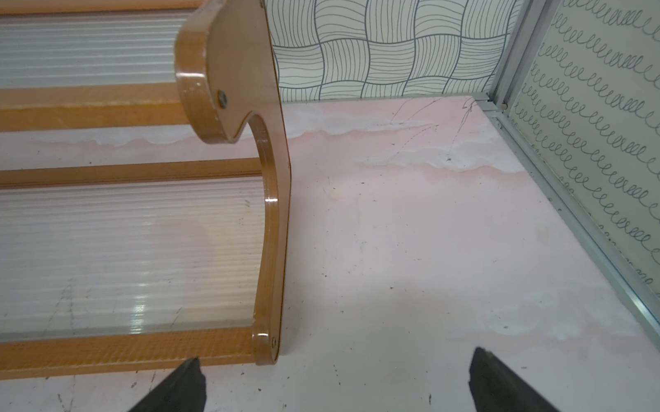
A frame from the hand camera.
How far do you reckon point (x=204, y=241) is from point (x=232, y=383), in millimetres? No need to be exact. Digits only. 119
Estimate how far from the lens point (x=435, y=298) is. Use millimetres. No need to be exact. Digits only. 216
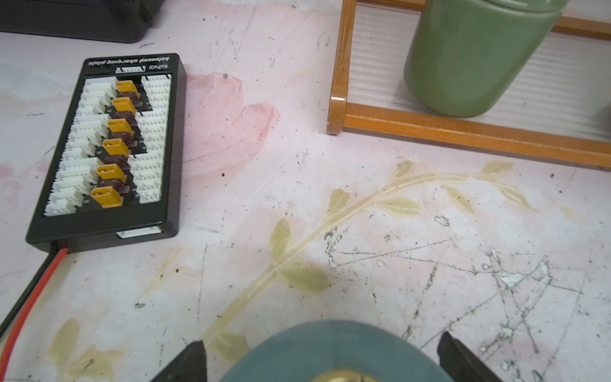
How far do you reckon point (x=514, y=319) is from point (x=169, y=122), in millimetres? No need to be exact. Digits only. 241
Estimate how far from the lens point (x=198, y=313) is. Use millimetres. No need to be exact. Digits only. 146
